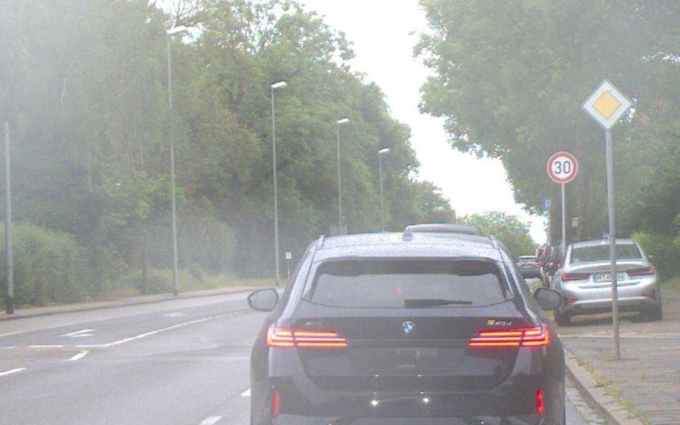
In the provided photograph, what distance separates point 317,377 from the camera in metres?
15.0

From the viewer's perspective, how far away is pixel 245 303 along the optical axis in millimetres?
15116

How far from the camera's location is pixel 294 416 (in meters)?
15.1

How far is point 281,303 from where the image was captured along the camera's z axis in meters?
15.1

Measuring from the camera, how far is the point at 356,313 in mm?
15192

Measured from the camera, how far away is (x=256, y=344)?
595 inches

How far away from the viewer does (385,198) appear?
15124 mm

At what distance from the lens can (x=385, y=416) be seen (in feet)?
49.0
